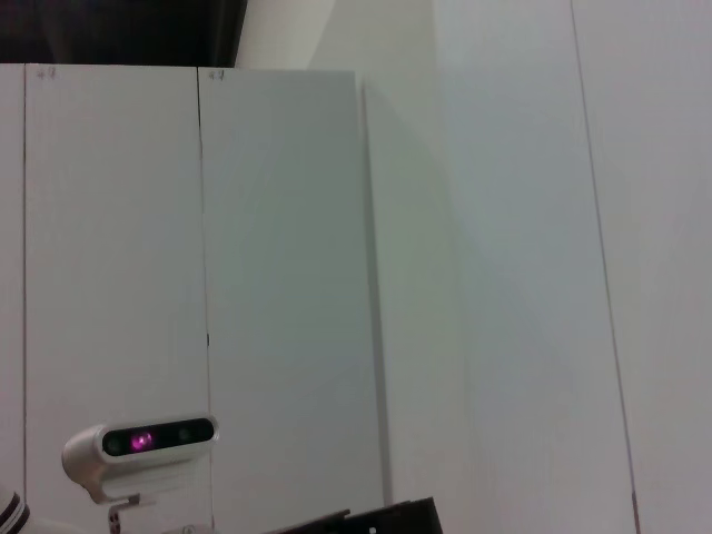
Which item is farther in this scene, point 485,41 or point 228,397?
point 228,397

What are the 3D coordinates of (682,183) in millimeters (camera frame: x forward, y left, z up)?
(614, -288, 78)

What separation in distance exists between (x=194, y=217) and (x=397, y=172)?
41.7cm

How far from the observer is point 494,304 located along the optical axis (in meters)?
0.942

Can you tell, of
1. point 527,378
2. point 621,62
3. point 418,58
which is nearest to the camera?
point 621,62

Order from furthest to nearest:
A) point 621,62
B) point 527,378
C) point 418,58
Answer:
point 418,58 → point 527,378 → point 621,62

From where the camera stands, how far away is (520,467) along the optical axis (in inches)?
35.11

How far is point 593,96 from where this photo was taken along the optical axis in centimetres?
72.9

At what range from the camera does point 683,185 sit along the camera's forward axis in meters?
0.612

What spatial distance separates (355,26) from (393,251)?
55.3cm

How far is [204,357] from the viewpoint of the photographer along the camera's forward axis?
1.302 m

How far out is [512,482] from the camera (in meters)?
0.911

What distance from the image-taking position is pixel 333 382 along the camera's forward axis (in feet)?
4.391

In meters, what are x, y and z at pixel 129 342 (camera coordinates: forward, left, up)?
(1.281, 0.441, -0.137)

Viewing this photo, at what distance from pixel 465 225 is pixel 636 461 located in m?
0.438

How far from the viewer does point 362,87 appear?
1475 millimetres

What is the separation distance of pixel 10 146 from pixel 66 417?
52.7 cm

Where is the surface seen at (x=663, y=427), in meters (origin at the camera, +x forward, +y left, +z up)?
(0.648, -0.286, -0.150)

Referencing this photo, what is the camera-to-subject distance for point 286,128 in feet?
4.680

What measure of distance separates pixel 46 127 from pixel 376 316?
2.459 feet

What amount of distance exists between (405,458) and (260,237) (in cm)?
52.0

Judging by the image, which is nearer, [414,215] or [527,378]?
[527,378]
